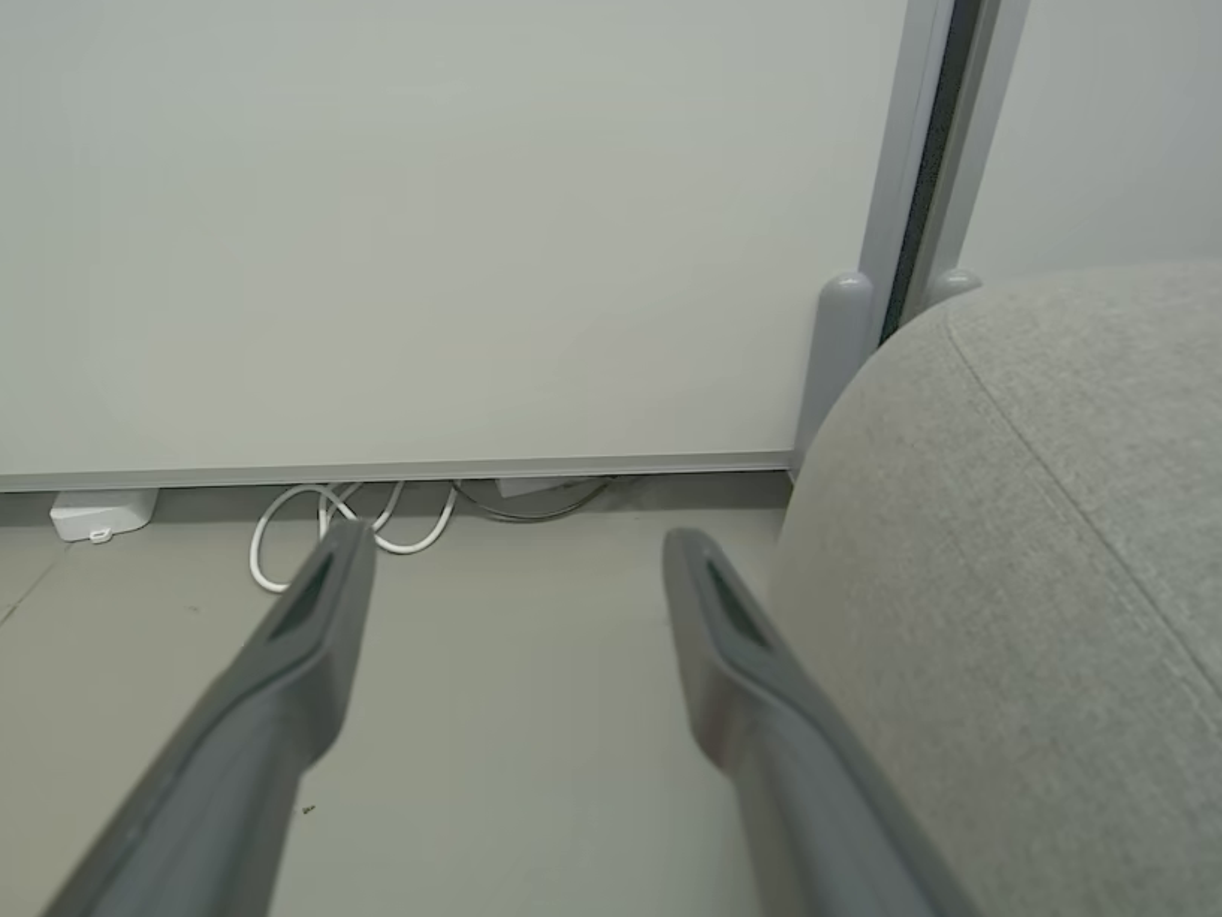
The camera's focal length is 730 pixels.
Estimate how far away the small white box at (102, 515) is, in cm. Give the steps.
Actual size ≈ 9.8 cm
Edges: (51, 518), (151, 514)
Size in the image = √((151 - 51)² + (518 - 514)²) = 100 px
Depth = focal length · actual size / size in the image = 730 · 9.8 / 100 = 71.5 cm
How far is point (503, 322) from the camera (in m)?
0.597
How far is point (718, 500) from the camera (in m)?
0.739
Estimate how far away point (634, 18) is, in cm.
46.1
